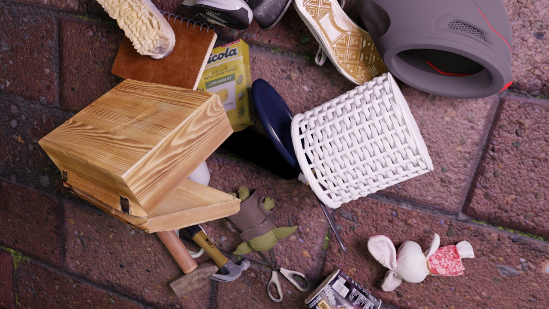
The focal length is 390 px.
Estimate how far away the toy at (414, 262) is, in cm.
78.0
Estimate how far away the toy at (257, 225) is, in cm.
88.4
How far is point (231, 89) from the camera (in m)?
0.79
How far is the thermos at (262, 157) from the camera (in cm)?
83.9
